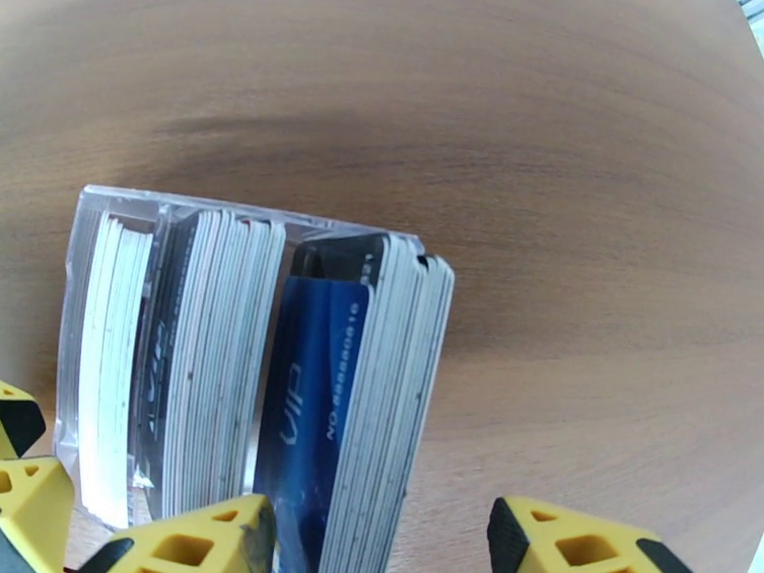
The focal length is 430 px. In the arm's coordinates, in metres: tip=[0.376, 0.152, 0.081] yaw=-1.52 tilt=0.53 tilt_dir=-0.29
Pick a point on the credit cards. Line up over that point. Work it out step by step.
Credit cards: at (315, 392)
Spot straight below the gripper: (409, 502)
Offset right in the image ~ -0.020 m
Offset up in the image ~ 0.026 m
Image right, in the arm's axes = (cos(yaw), sin(yaw)) = (cos(-1.52), sin(-1.52)) = (0.051, -0.999)
Image up, in the arm's axes = (-sin(yaw), cos(yaw)) = (0.999, 0.051)
Move = offset right * image right + offset up * image up = -0.020 * (0.051, -0.999) + 0.026 * (0.999, 0.051) = (0.025, 0.021) m
New position = tip + move = (0.376, 0.152) + (0.025, 0.021) = (0.401, 0.173) m
Length of the move = sqrt(0.025**2 + 0.021**2) = 0.033 m
Already lined up (within 0.02 m)? 0.033 >= 0.02, so no
